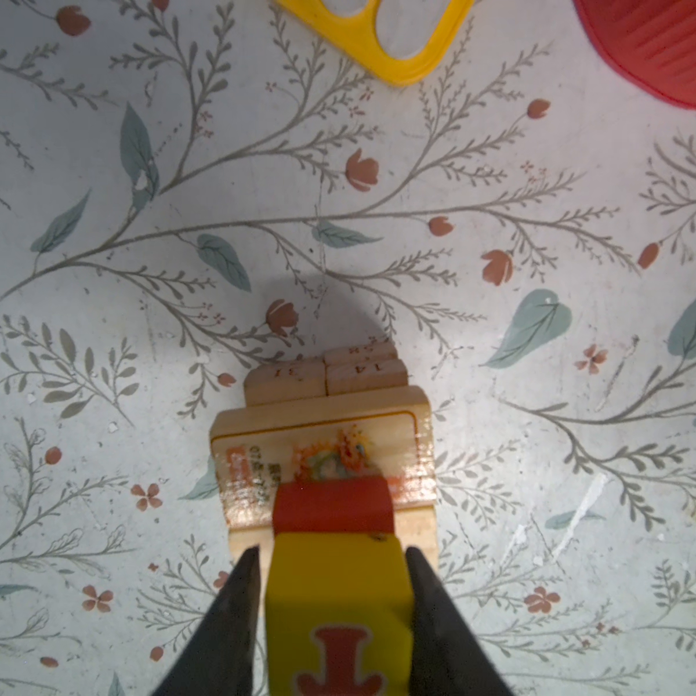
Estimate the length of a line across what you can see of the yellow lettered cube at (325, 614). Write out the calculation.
True span ≈ 2.8 cm
Endpoints: (265, 614), (412, 614)
Apparent span = 412 − 265 = 147 px
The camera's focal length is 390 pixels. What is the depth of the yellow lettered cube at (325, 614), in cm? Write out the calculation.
Distance from the camera = focal length × true span / apparent span = 390 × 2.8 / 147 = 7.4 cm
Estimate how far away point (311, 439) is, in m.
0.105
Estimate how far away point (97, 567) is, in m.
0.166
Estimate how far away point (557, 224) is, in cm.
13.4
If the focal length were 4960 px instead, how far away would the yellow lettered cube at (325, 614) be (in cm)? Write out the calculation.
Distance from the camera = focal length × true span / apparent span = 4960 × 2.8 / 147 = 94.5 cm
